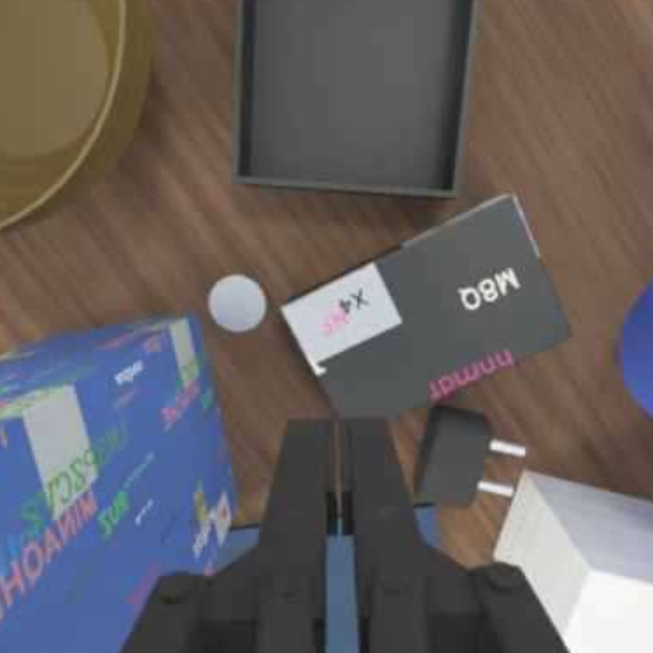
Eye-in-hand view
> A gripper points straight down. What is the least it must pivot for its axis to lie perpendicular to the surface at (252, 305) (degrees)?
0
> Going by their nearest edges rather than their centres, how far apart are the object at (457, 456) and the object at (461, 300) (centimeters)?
1.1
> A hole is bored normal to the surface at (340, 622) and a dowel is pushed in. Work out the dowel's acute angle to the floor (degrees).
90
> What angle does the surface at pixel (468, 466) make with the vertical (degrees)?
90
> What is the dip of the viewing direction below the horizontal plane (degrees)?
78
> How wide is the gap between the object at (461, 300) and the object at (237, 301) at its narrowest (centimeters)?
1.0
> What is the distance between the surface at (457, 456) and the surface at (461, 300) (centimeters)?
6.6
